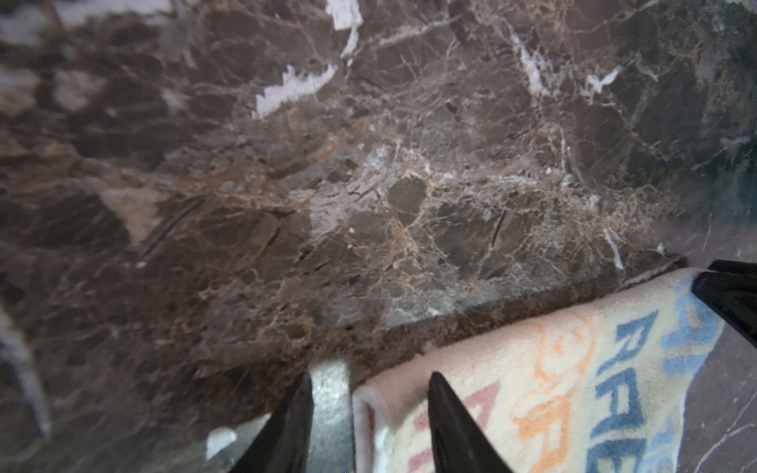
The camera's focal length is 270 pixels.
Tell me the sideways offset of the cream towel near (532, 389) relative to the end effector. Answer in cm.
Right by 8.0 cm
How far does the hand have to reach forward to get level with the cream towel near (532, 389)? Answer in cm.
2.0 cm
Find the gripper-frame vertical offset from the pointing axis to the cream towel near (532, 389). Answer in cm.
Down by 3.0 cm
